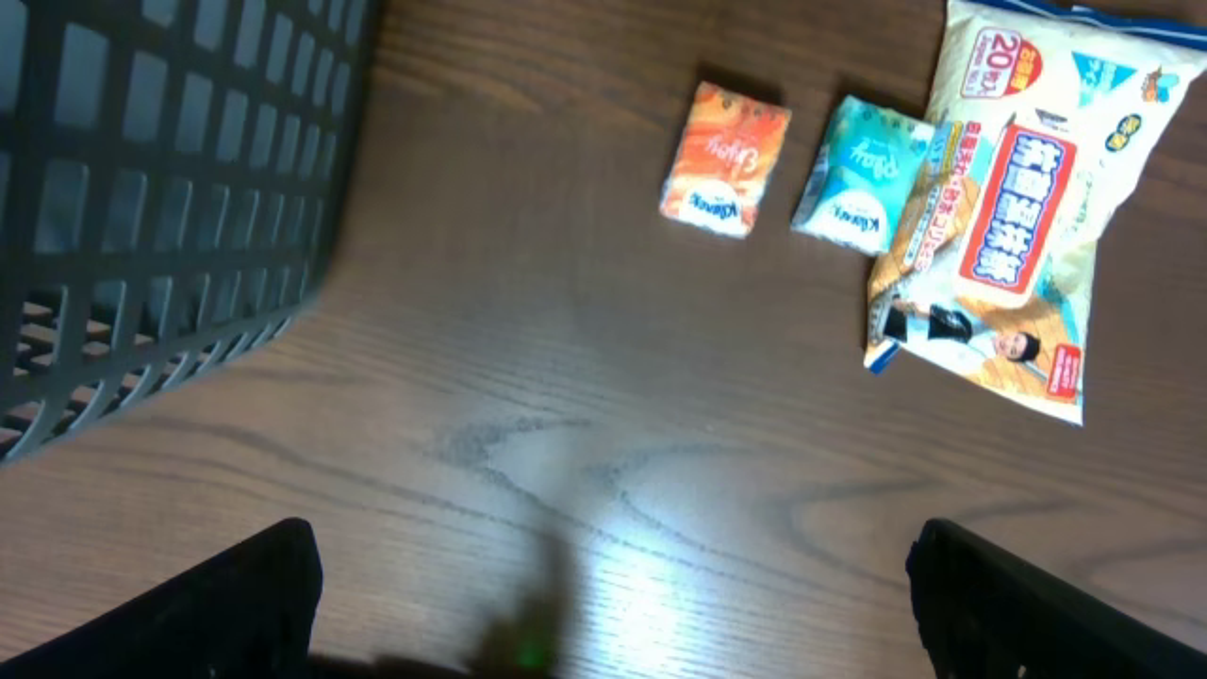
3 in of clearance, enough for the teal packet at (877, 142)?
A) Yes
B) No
A
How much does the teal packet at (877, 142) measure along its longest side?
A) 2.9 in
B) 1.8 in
A
